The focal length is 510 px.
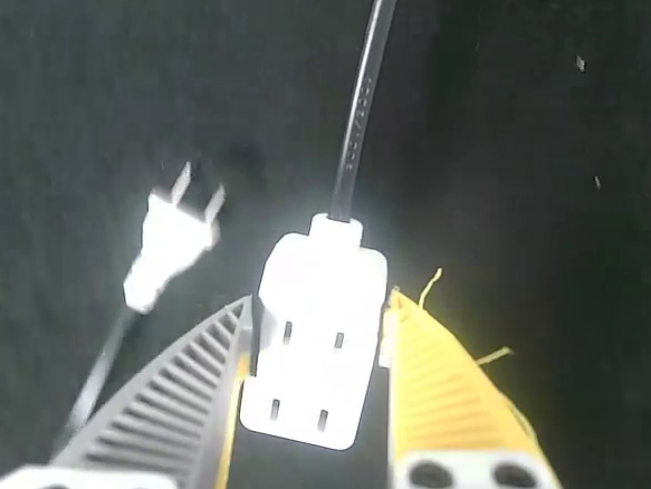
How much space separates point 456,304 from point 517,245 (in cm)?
3.1

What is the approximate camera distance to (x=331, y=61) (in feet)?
0.53

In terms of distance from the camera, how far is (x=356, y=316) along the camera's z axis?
128 mm

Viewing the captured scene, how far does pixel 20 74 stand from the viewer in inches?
6.44

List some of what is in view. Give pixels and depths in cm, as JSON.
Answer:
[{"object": "loose plug", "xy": [164, 249], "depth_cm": 17.8}, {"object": "white outlet block", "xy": [316, 342], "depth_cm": 13.0}]

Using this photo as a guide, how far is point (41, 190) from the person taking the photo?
17.6 centimetres

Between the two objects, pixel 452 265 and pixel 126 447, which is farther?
pixel 452 265

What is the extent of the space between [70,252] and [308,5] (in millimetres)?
119

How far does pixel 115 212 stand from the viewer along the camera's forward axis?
178 millimetres

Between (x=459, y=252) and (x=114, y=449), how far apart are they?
0.14 metres

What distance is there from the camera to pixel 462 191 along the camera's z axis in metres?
0.18

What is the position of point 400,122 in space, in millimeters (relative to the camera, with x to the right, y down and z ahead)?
(25, -40, 168)

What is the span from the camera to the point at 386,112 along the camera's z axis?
0.17 metres

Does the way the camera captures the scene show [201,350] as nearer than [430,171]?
Yes

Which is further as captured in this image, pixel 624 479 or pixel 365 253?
pixel 624 479

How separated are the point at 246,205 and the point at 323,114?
4.1 centimetres

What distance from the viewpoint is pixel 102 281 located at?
18.7cm

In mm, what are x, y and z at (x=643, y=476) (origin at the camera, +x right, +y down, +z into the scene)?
(139, 101, 222)
